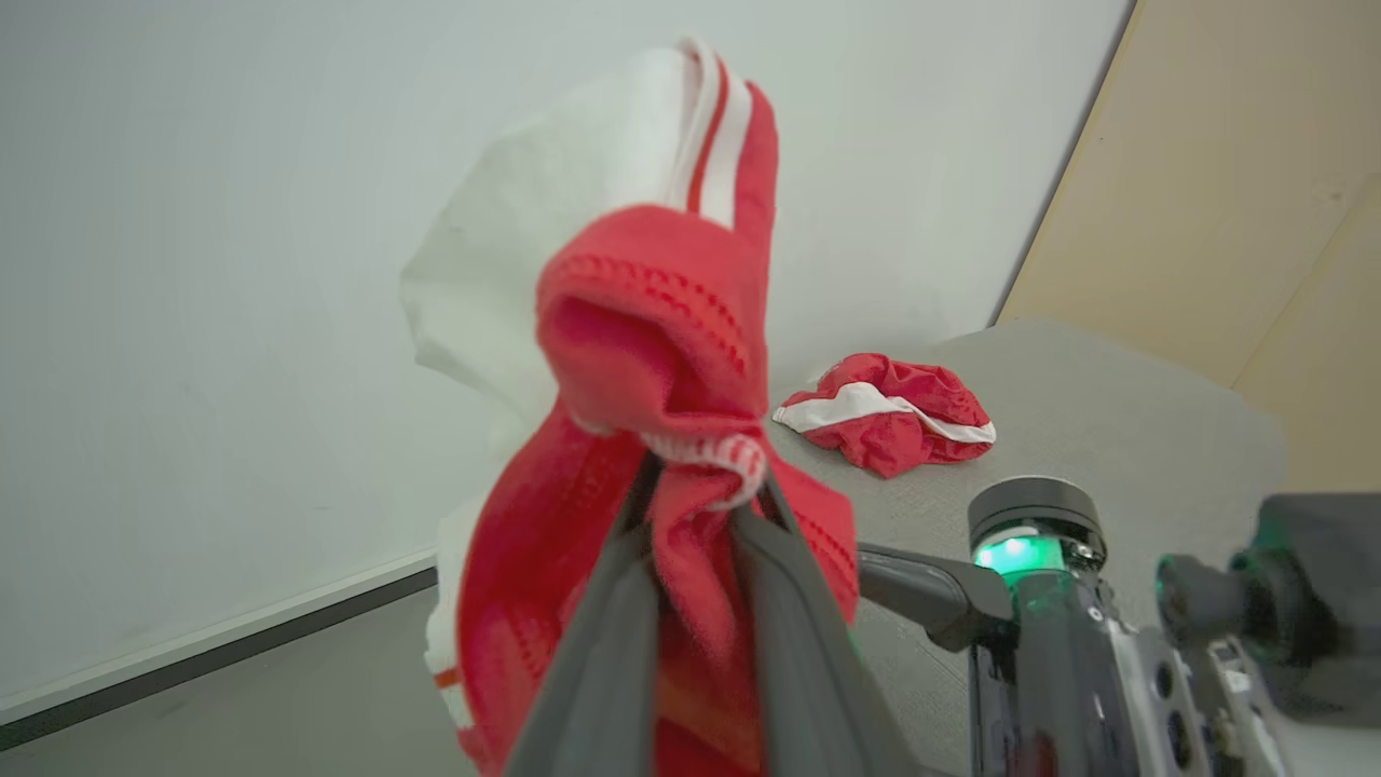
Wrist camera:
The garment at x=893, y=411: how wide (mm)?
119 mm
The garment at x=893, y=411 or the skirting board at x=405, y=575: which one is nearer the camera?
the garment
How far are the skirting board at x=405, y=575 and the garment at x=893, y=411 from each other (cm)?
67.3 cm
